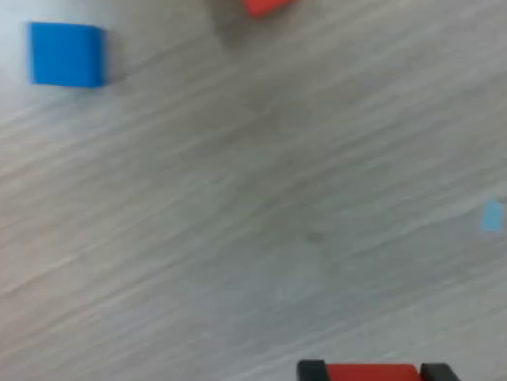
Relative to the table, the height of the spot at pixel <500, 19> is 0.0 cm.
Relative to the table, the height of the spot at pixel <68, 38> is 2.6 cm.
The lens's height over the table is 27.7 cm.
